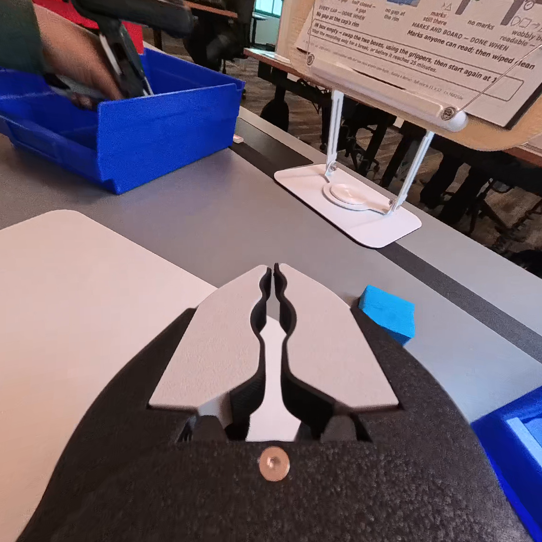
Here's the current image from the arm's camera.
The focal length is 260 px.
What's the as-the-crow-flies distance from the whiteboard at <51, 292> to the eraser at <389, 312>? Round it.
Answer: 0.30m
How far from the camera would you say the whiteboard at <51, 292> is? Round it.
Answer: 0.21m
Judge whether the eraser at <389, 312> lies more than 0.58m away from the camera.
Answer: no
